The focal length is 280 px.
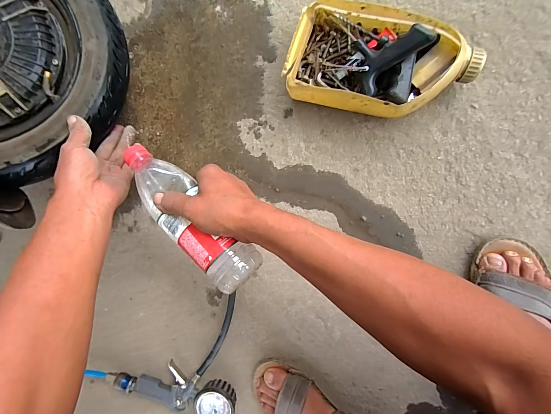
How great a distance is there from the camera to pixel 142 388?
50.9 centimetres

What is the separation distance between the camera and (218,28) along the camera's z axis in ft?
1.49

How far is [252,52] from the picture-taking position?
0.45 meters

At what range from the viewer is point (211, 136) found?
0.47 metres

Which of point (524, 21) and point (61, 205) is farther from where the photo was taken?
point (524, 21)

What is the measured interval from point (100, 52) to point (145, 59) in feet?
0.40

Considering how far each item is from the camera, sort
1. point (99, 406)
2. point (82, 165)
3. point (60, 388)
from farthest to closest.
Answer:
point (99, 406), point (82, 165), point (60, 388)

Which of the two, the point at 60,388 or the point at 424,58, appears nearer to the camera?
the point at 60,388

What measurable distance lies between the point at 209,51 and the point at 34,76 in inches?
9.55

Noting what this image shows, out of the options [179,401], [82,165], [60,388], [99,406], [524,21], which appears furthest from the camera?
[99,406]

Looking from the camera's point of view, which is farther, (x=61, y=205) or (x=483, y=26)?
(x=483, y=26)

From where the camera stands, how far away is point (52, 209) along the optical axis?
28.3 centimetres

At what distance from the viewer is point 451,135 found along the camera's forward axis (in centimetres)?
41.0

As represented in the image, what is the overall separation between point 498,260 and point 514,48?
0.30 meters

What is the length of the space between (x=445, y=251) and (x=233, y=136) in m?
0.39

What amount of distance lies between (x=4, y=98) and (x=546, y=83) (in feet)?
2.31

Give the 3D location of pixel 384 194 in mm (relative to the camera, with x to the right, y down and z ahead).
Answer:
(173, -20, 438)

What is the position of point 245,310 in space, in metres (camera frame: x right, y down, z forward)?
(-0.052, 0.182, 0.488)

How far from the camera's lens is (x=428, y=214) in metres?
0.43

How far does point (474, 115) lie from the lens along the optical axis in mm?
401

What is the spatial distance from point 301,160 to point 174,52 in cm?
28.3

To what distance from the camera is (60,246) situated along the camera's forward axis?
0.26 metres

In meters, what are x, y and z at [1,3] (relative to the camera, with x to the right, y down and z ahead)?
(-0.334, -0.248, 0.337)
